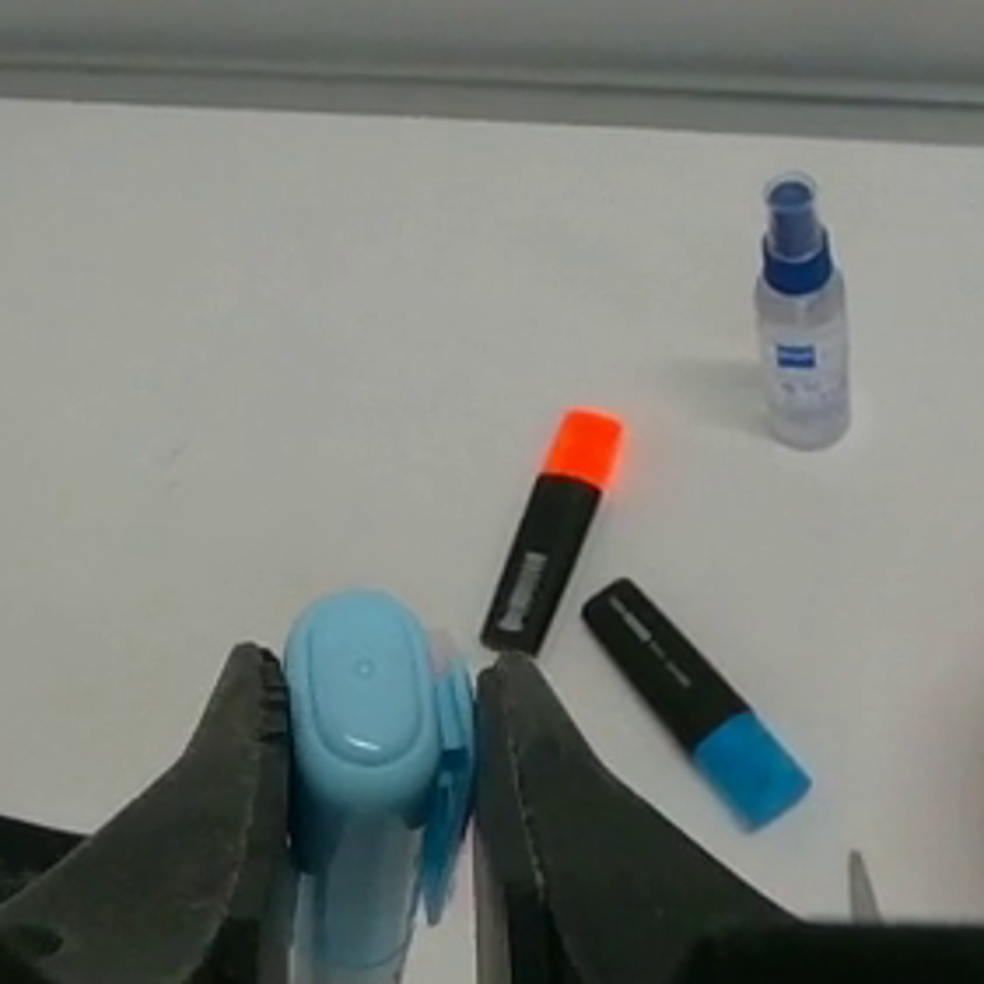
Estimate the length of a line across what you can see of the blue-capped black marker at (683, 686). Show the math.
True size ≈ 10.2 cm
Edges: (606, 590), (783, 811)
Apparent size = √((783 - 606)² + (811 - 590)²) = 283 px
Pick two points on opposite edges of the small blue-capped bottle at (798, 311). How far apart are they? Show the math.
True size ≈ 3.0 cm
Edges: (758, 314), (846, 308)
Apparent size = √((846 - 758)² + (314 - 308)²) = 88 px
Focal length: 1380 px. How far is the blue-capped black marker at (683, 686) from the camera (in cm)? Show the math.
Distance = focal length × true size / apparent size = 1380 × 10.2 / 283 = 49.7 cm
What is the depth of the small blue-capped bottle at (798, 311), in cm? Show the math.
Distance = focal length × true size / apparent size = 1380 × 3.0 / 88 = 47.0 cm
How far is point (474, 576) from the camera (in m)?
0.55
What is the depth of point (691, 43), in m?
0.70
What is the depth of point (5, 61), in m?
0.89
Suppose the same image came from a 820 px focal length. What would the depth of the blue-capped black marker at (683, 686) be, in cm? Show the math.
Distance = focal length × true size / apparent size = 820 × 10.2 / 283 = 29.6 cm
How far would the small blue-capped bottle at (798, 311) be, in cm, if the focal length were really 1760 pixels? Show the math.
Distance = focal length × true size / apparent size = 1760 × 3.0 / 88 = 60.0 cm
